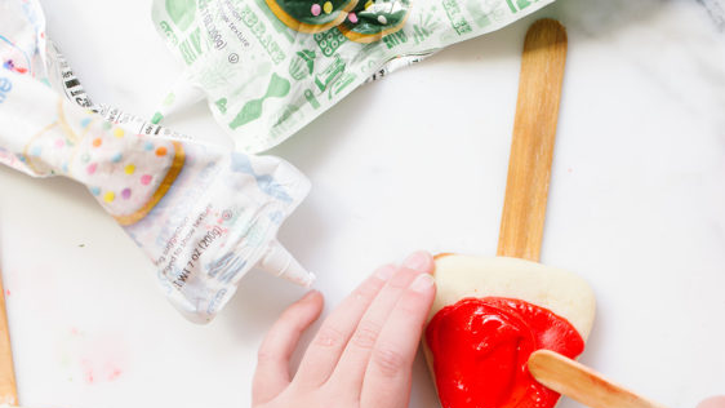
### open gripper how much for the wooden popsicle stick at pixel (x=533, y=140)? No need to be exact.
2cm, roughly.

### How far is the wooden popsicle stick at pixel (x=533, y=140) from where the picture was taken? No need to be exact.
Somewhere near 48cm.

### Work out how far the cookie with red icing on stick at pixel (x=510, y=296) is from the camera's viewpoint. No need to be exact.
Roughly 46cm from the viewpoint.

